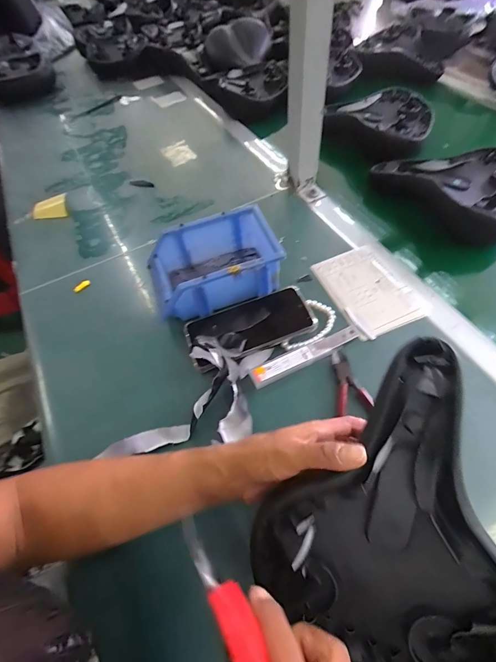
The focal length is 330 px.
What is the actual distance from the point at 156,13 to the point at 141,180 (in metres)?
1.68

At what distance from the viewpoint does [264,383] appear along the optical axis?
40.4 cm

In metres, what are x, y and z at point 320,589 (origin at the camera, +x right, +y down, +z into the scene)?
(0.054, 0.192, 0.244)

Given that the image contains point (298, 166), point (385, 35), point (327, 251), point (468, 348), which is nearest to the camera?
point (468, 348)

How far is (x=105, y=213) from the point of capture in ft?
2.14

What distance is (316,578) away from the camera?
24.9cm

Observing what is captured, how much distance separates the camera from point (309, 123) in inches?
21.07

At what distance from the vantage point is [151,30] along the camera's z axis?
125.7 centimetres

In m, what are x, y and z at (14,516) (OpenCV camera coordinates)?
(-0.197, 0.157, 0.281)

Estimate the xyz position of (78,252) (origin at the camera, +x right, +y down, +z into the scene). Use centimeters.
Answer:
(-30.1, -13.9, 59.4)

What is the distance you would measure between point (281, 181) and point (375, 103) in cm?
30.7

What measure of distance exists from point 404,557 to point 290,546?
0.09 metres

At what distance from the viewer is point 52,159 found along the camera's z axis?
0.87 meters

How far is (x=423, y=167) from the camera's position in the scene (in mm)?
576

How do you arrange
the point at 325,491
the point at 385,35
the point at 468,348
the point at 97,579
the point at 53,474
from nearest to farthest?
1. the point at 325,491
2. the point at 53,474
3. the point at 97,579
4. the point at 468,348
5. the point at 385,35

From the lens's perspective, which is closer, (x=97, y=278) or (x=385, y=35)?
(x=97, y=278)

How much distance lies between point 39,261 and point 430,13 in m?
1.34

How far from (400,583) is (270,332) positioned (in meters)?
0.28

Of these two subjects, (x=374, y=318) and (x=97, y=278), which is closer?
(x=374, y=318)

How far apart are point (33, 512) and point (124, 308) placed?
0.30 m

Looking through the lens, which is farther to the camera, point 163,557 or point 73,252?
point 73,252

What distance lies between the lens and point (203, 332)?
43.1 cm

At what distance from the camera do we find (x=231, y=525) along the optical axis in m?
0.39
